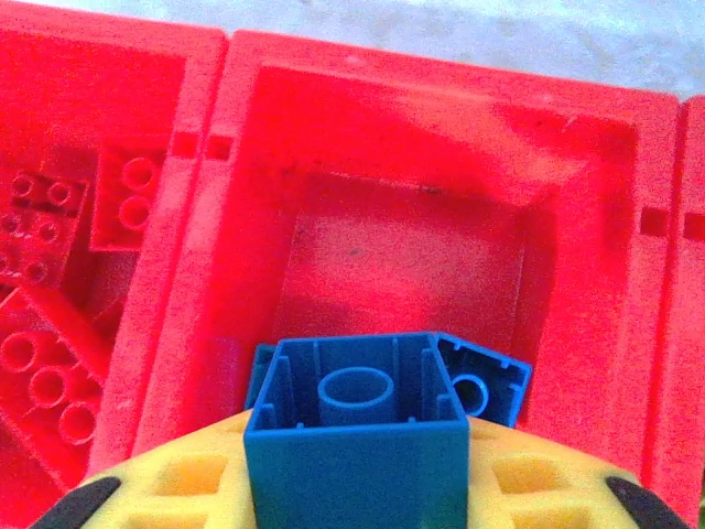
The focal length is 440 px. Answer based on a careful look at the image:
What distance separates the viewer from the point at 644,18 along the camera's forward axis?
19.5 cm

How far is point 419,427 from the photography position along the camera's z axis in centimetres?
6.1

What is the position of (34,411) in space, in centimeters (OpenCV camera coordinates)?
(-10.5, 4.7, 14.2)

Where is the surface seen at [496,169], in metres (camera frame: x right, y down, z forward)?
(0.051, -0.035, 0.153)

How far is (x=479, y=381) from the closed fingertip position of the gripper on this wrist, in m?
0.06

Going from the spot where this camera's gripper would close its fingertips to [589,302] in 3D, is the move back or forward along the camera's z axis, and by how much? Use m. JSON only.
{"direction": "forward", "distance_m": 0.027}

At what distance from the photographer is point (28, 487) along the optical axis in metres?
0.17

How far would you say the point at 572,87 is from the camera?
111mm

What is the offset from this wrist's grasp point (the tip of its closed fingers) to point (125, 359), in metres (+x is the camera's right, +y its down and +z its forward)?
(-0.058, -0.013, 0.014)

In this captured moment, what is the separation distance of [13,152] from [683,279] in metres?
0.24

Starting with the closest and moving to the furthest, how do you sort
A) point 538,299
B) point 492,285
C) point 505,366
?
point 505,366 < point 538,299 < point 492,285

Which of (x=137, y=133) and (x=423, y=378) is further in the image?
(x=137, y=133)

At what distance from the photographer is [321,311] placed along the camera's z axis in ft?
0.60

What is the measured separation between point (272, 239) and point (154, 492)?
0.343 feet

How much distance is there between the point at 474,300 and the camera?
18.0cm

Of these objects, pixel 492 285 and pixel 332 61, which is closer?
pixel 332 61

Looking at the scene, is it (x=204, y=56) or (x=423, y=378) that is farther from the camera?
(x=204, y=56)

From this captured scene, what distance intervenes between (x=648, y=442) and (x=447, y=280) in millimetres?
94

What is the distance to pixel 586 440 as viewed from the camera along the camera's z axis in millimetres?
109

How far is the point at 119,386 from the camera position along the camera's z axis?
107 millimetres

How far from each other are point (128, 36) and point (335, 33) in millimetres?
109

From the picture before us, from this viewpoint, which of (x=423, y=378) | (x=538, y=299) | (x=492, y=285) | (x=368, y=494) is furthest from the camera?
(x=492, y=285)

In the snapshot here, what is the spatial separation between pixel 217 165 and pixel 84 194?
0.320 feet

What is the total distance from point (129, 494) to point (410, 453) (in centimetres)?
4.0

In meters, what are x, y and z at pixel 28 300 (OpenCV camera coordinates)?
(-0.109, 0.010, 0.143)

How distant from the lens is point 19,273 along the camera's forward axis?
170mm

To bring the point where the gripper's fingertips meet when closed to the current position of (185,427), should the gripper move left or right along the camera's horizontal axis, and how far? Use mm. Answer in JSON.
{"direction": "left", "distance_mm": 43}
